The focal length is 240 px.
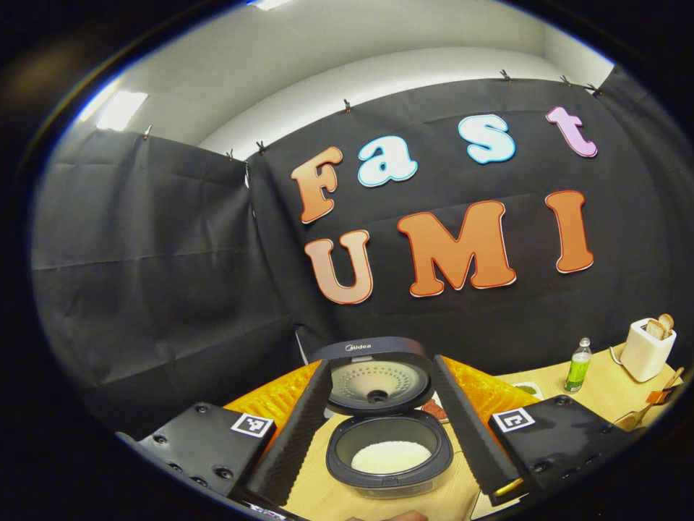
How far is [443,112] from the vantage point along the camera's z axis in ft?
2.244

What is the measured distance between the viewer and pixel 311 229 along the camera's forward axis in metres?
1.020

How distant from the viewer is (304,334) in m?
1.141

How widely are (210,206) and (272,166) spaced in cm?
43.9

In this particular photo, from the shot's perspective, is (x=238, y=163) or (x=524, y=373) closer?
(x=524, y=373)

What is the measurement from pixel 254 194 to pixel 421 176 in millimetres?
907

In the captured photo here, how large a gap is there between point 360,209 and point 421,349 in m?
0.684

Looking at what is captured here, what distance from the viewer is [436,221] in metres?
0.723

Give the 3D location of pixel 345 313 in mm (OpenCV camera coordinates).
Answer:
(-11, 254, 951)

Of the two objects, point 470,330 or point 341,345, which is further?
point 470,330

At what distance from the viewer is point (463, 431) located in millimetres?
67

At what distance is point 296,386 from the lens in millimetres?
109

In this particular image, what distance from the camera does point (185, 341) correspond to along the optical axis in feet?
2.027

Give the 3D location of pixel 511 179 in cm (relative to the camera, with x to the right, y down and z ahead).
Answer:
(54.0, -32.0, 58.5)

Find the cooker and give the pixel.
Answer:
(388, 452)

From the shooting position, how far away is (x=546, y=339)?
53.4 centimetres

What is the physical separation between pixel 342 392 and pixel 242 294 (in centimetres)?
74.0

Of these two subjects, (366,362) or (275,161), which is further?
(275,161)
